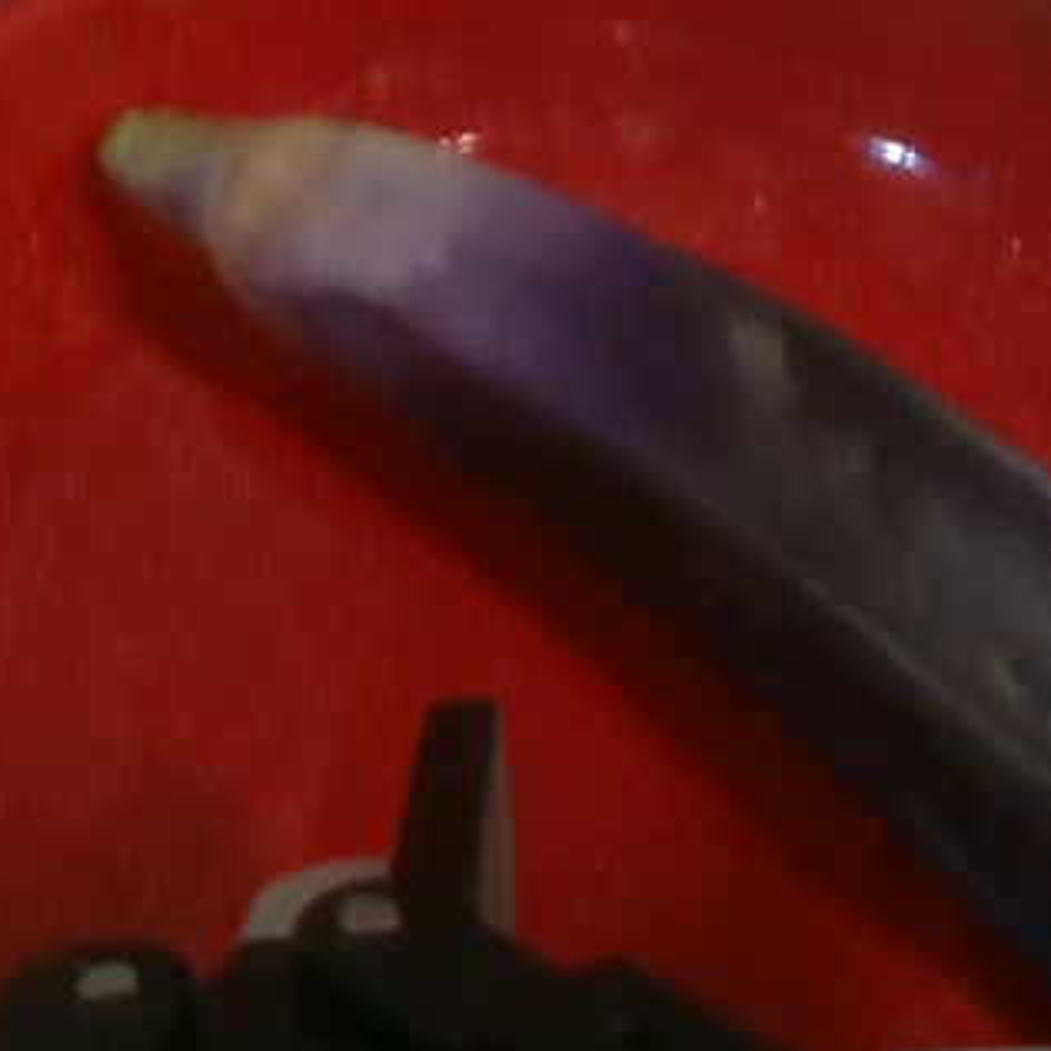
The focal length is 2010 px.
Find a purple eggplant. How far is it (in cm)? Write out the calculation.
Pixel: (1046, 706)
Edge pixels: (719, 664), (940, 402)
Span in the image = √((940 - 719)² + (664 - 402)²) = 343 px
Physical span ≈ 4.0 cm
Distance from the camera = focal length × physical span / span in the image = 2010 × 4.0 / 343 = 23.4 cm
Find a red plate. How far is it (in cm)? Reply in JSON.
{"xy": [4, 623], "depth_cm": 23.5}
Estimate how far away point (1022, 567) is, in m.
0.229
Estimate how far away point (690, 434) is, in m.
0.230
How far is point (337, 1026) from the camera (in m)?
0.122
